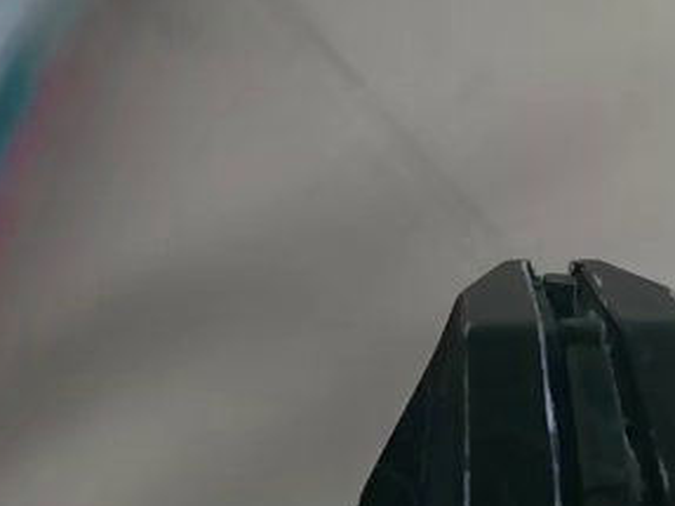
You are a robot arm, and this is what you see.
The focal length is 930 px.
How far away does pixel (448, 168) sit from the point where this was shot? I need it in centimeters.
17.8 cm.
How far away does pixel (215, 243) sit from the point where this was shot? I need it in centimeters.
15.3 cm.
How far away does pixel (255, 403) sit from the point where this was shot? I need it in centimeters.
14.1 cm.
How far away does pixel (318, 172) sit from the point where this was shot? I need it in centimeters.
16.9 cm.
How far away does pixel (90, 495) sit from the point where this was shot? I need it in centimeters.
12.8 cm.
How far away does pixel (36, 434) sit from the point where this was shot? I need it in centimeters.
12.9 cm.
